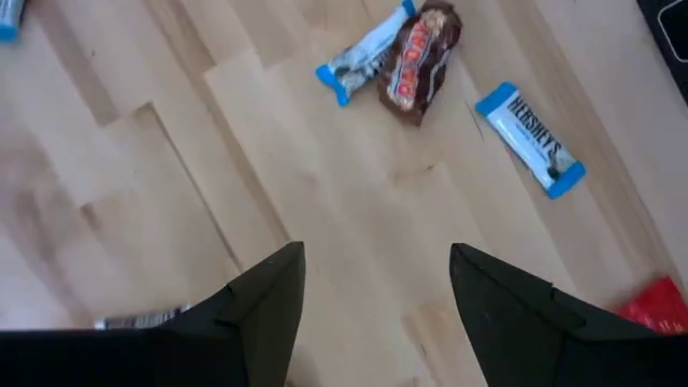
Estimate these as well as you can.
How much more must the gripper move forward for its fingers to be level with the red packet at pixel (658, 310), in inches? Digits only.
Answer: 4.9
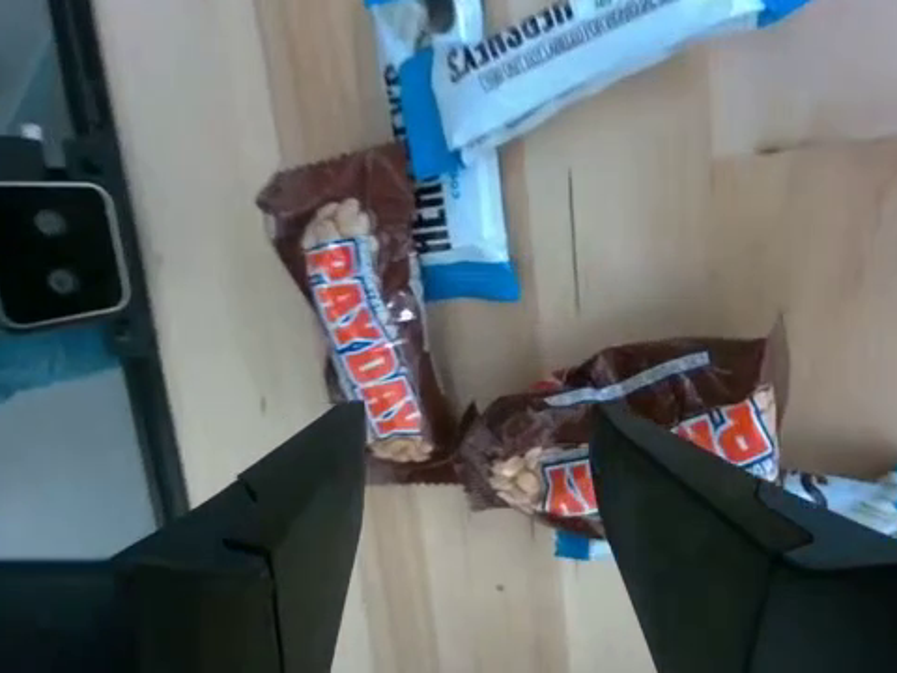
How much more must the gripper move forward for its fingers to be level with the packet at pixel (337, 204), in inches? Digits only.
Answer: 2.4
